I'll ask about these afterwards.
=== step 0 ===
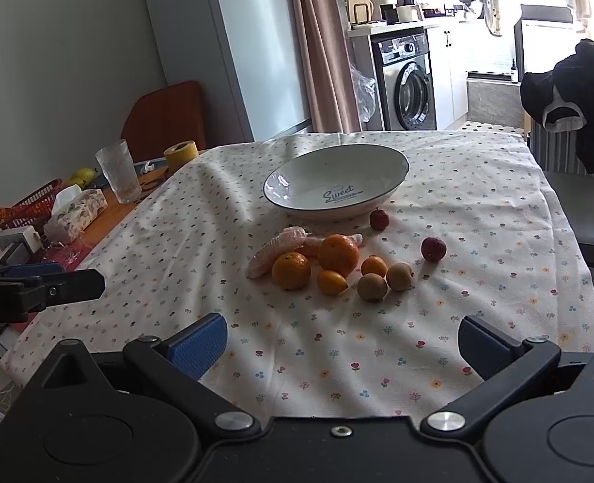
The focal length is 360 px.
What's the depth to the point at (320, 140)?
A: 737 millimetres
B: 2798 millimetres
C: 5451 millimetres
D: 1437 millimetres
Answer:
A
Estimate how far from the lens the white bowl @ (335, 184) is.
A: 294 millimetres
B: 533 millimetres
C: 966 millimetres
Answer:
B
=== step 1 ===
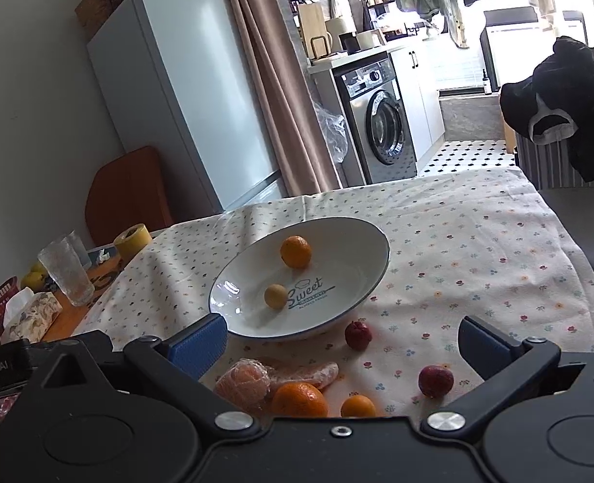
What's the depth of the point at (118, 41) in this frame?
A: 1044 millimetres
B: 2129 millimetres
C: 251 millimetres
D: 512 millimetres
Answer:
A
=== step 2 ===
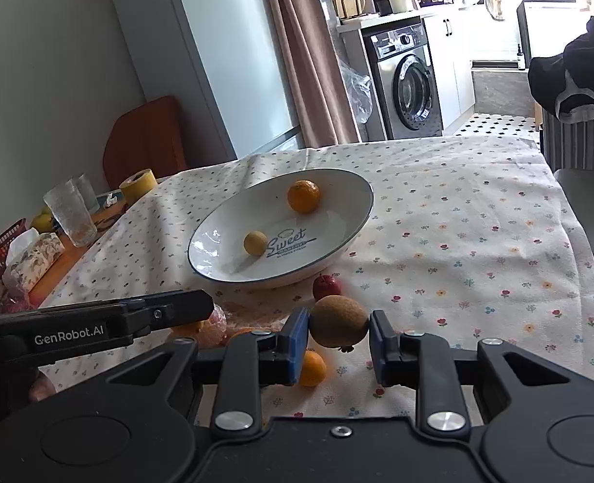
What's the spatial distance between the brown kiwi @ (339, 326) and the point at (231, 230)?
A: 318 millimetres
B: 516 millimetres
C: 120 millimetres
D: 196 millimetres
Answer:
A
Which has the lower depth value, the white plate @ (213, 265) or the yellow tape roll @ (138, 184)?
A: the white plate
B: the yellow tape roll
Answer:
A
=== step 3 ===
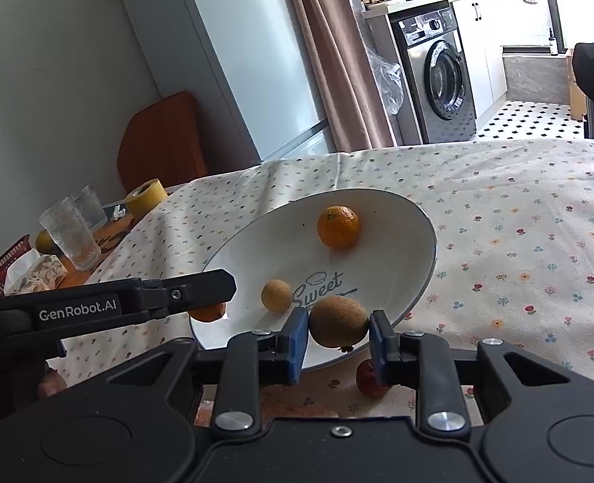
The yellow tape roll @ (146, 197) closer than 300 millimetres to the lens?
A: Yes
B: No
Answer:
B
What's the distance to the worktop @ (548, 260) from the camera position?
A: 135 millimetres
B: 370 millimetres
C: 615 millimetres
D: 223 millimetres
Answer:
D
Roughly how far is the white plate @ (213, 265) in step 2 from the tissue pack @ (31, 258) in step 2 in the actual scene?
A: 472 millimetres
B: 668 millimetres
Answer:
A
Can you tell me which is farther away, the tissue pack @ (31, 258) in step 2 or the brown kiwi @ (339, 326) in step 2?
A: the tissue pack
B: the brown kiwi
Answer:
A
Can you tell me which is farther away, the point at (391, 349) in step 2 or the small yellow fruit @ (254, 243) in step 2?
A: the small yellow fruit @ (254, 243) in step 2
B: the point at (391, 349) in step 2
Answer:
A
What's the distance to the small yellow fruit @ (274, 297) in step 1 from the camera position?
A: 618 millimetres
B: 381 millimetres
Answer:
B
